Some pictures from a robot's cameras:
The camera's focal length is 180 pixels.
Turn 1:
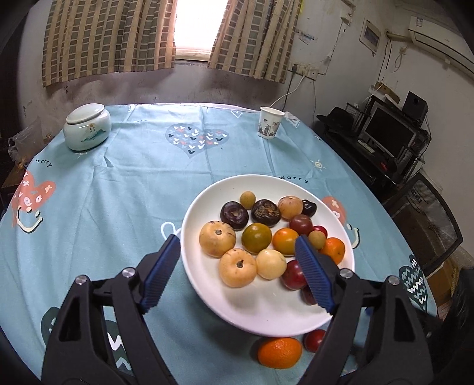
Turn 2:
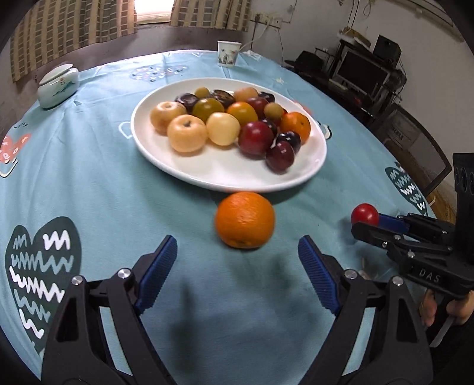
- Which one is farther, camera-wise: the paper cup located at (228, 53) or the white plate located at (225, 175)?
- the paper cup
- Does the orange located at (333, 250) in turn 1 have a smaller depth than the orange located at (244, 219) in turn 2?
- no
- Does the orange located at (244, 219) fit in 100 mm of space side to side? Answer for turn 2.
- yes
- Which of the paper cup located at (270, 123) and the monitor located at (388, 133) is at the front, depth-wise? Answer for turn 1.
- the paper cup
